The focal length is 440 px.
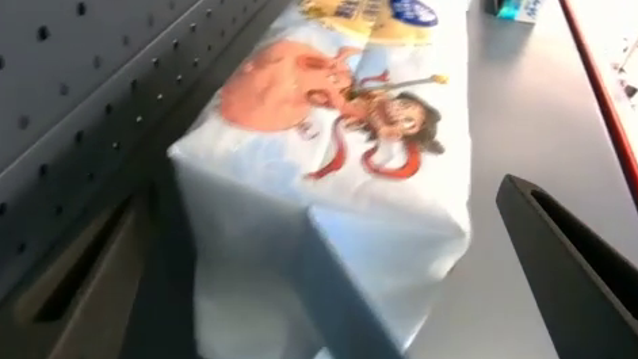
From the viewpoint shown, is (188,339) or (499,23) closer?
(188,339)

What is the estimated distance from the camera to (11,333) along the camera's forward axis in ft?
0.236

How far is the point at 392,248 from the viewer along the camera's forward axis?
10.3cm

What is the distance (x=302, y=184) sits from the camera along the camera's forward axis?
0.340ft

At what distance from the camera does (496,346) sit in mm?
200

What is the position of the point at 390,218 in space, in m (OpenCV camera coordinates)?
(0.016, 0.009, 0.101)

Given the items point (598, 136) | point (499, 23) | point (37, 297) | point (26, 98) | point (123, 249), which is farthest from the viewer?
point (499, 23)

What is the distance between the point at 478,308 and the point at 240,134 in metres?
0.158

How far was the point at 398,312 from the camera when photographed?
0.372 ft

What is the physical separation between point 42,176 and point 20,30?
2.31 inches

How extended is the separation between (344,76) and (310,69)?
10mm

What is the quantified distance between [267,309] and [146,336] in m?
0.086

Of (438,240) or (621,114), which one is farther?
(621,114)

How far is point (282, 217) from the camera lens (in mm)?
104

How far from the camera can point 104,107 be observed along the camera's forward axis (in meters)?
0.219

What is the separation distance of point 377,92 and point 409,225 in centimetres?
4.5

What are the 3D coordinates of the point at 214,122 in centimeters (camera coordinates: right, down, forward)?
(-2.7, -1.4, 11.4)

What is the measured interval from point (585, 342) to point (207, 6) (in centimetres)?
29.3

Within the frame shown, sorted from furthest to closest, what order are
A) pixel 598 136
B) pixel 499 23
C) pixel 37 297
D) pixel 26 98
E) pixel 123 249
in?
pixel 499 23 → pixel 598 136 → pixel 26 98 → pixel 123 249 → pixel 37 297

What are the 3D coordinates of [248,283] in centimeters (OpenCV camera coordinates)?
(-2.0, 2.9, 12.4)

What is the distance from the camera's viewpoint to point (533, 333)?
205mm

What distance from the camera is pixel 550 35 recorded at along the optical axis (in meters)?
0.452

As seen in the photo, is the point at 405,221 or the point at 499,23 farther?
the point at 499,23
